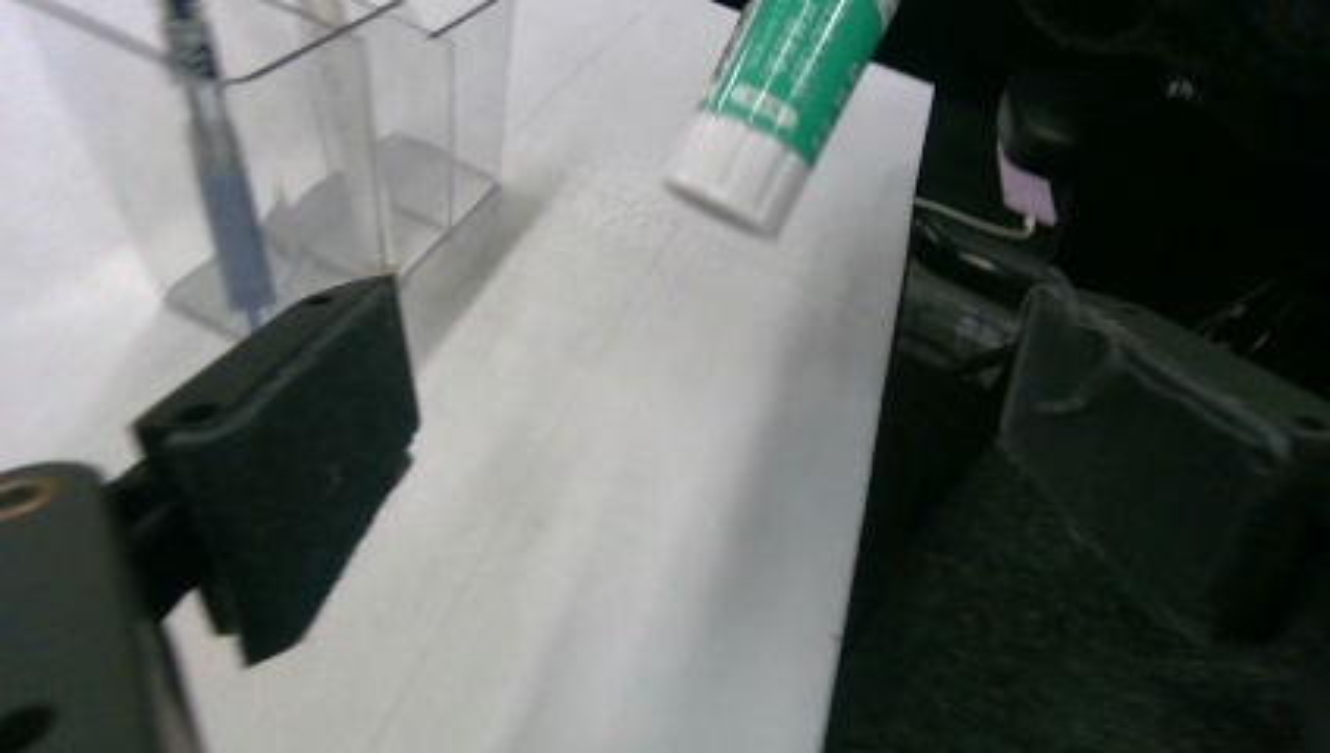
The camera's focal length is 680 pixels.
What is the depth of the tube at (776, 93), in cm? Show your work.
Real size ≈ 2.4 cm
Endpoints: (718, 64), (833, 121)
Size in pixels = √((833 - 718)² + (121 - 64)²) = 128 px
Depth = focal length · real size / size in pixels = 680 · 2.4 / 128 = 12.8 cm
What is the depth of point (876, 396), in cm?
27.9
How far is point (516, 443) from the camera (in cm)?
22.4
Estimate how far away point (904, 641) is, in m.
0.215
